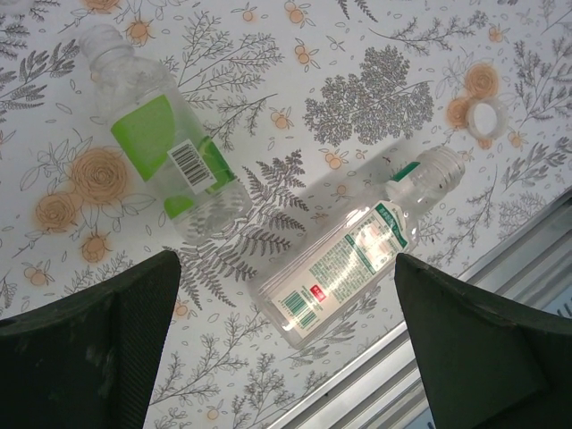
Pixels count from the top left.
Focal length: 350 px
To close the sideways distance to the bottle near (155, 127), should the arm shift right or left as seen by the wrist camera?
left
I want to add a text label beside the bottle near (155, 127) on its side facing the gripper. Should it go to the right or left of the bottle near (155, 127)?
right
